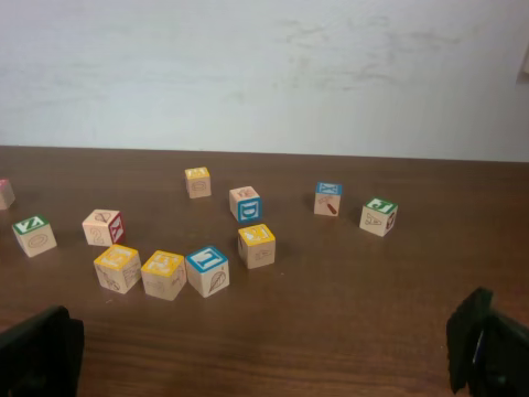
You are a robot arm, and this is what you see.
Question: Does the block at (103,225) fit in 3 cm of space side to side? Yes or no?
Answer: no

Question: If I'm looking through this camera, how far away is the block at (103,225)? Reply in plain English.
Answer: It's roughly 39.2 cm from the lens.

